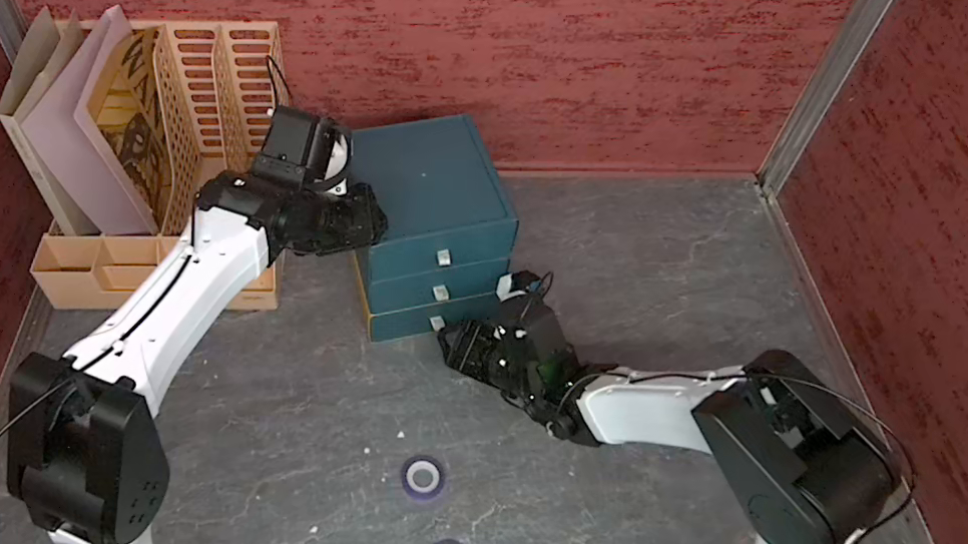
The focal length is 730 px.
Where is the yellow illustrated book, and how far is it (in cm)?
(120, 111), 98.7 cm
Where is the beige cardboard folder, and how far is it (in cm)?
(47, 47), 97.5 cm
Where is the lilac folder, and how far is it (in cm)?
(48, 121), 90.1 cm
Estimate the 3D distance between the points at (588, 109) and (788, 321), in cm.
43.6
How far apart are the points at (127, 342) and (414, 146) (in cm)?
53.4
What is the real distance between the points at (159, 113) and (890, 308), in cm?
105.1
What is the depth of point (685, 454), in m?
0.924
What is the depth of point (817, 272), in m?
1.154
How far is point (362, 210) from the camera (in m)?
0.771
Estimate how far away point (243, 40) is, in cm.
106.6
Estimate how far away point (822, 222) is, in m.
1.145
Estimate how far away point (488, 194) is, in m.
0.904
